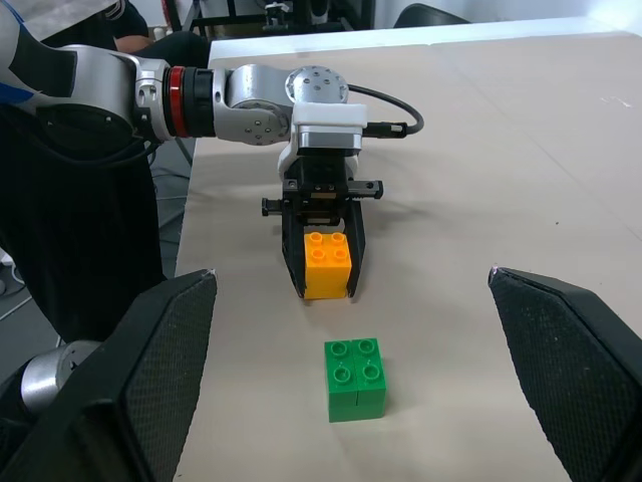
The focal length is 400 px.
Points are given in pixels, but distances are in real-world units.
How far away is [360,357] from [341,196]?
0.398 ft

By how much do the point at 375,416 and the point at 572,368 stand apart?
0.168m

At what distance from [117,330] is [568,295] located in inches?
3.24

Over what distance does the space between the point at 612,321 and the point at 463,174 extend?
1.150 feet

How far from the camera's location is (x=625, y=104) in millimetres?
508

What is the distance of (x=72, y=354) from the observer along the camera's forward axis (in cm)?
38.1

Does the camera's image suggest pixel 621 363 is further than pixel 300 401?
No

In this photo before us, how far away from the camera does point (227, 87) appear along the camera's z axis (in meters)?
0.323

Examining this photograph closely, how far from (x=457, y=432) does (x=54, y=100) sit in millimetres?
336

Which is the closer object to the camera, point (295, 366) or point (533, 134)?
point (295, 366)

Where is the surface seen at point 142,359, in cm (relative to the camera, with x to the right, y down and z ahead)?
(-2.7, 1.9, 6.1)

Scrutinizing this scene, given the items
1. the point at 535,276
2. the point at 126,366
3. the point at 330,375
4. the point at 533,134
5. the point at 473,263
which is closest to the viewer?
the point at 126,366

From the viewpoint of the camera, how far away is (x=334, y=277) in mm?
269

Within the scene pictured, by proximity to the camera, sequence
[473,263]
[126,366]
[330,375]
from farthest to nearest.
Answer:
[473,263] → [330,375] → [126,366]

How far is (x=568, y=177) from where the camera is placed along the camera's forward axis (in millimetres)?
391

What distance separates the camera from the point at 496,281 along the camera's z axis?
0.318ft

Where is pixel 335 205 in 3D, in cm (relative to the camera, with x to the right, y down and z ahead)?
(1.5, -2.6, 29.8)

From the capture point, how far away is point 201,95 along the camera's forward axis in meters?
0.316

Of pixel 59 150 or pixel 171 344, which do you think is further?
pixel 59 150

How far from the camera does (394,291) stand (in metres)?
0.288

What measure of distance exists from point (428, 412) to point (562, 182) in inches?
11.26

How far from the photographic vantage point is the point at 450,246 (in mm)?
320

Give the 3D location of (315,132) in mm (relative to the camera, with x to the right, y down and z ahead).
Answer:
(0, -71, 259)
